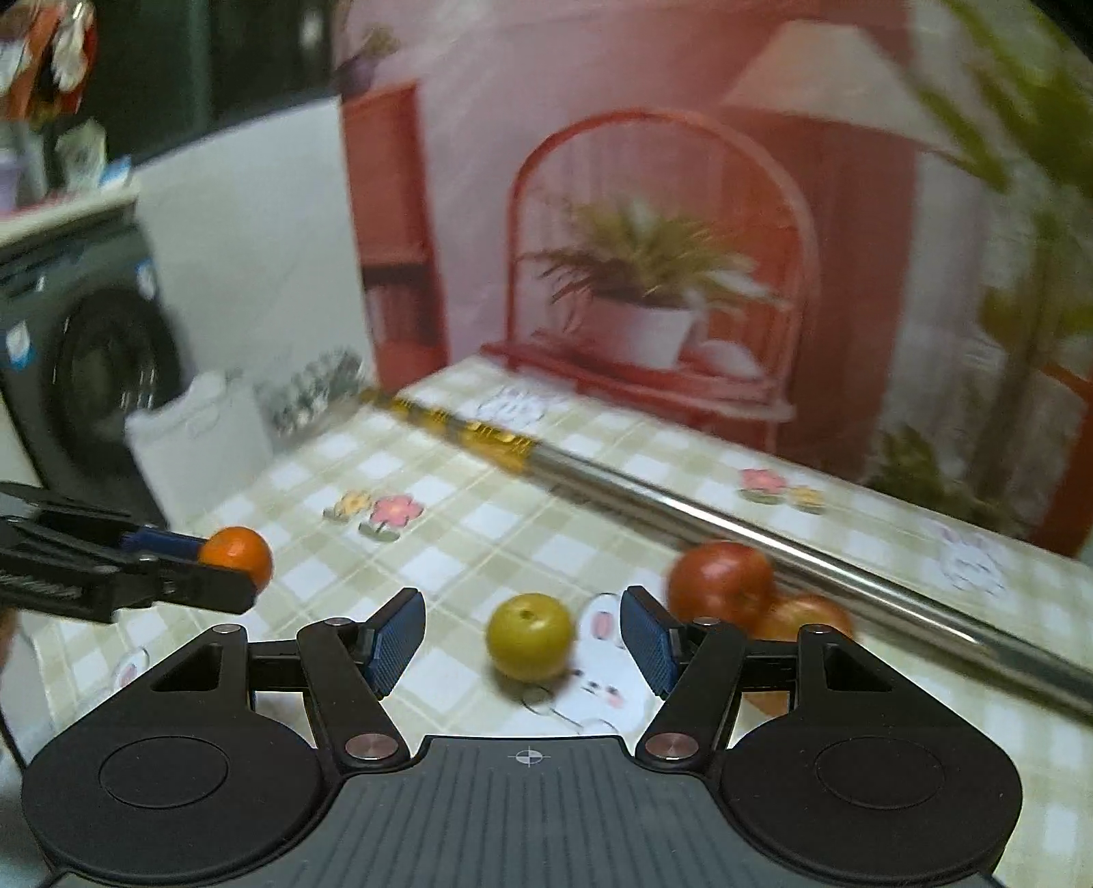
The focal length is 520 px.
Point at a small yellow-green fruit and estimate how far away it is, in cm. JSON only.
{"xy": [528, 636], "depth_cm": 24.5}
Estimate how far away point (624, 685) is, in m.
0.256
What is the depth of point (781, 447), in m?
0.607
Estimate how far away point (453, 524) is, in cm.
37.4
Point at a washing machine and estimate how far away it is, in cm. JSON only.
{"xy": [89, 369], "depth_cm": 95.2}
